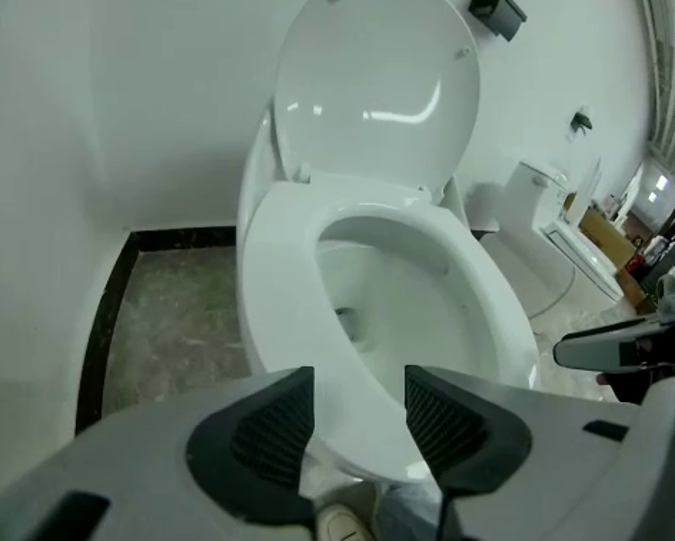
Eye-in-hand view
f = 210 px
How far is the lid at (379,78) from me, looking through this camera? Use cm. About 27.7cm from the camera.
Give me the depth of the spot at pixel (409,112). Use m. Looks like 0.317m.
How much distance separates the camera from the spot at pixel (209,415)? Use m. It's roughly 0.060m from the lens.
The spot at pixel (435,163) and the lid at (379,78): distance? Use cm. roughly 19.0cm
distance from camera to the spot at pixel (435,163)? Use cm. Depth: 37.1cm.
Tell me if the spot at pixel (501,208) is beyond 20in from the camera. yes
